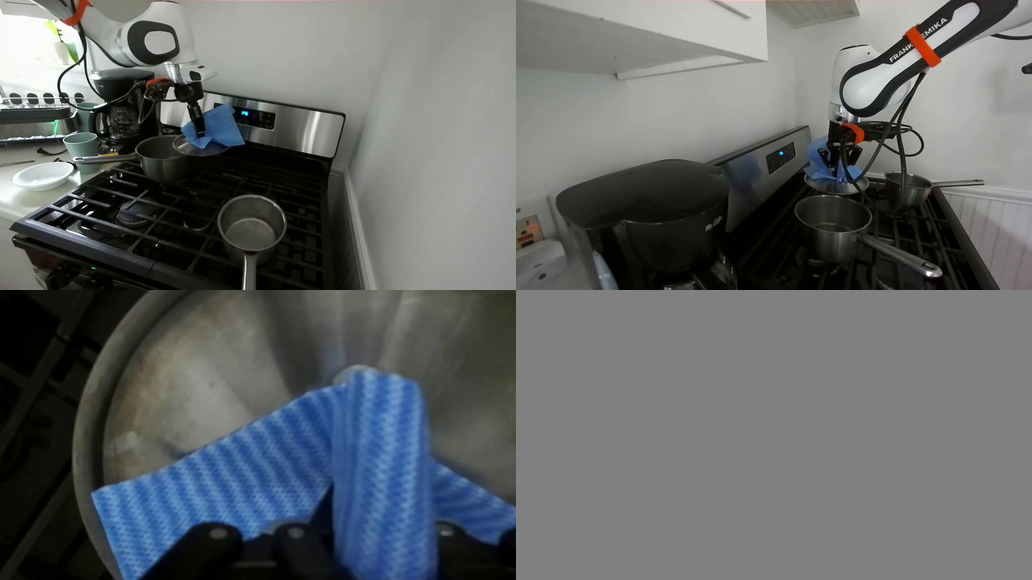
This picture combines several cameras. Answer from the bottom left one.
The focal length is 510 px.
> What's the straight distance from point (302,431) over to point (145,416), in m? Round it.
0.07
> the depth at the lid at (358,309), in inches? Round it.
7
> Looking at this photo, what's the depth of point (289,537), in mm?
124
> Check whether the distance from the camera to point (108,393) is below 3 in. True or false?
False
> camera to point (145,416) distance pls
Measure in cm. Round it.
19
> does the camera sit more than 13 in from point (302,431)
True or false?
False
